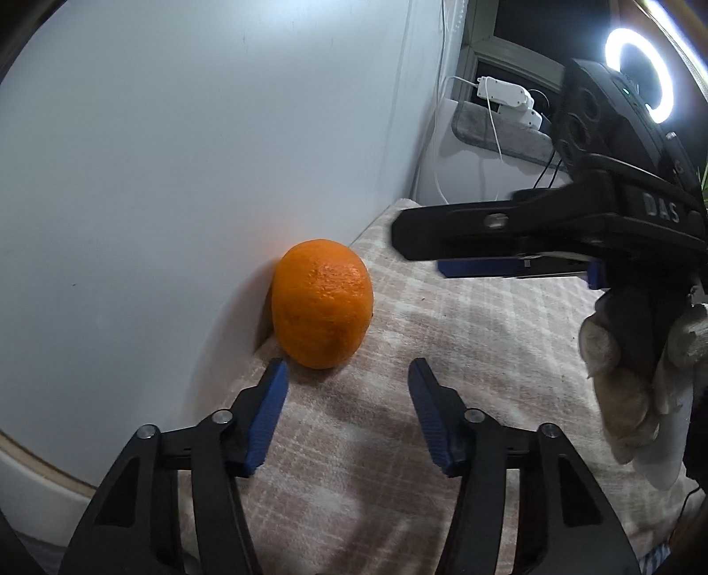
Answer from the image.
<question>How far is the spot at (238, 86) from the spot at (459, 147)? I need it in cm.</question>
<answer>49.9</answer>
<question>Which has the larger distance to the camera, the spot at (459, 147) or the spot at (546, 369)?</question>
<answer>spot at (459, 147)</answer>
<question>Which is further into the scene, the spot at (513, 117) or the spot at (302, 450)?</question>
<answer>spot at (513, 117)</answer>
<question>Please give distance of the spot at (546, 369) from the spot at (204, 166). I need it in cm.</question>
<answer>26.6</answer>
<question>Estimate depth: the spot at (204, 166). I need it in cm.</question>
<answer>8.2</answer>
